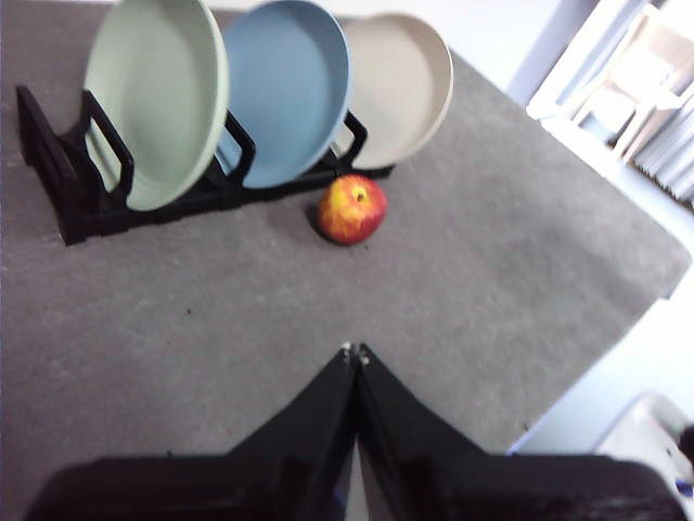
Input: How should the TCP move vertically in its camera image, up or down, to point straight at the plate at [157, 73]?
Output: Up
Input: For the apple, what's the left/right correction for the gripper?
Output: Left by 0.2 centimeters
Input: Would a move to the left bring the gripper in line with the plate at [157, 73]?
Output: Yes
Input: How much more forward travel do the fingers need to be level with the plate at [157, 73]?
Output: ~37.8 centimeters
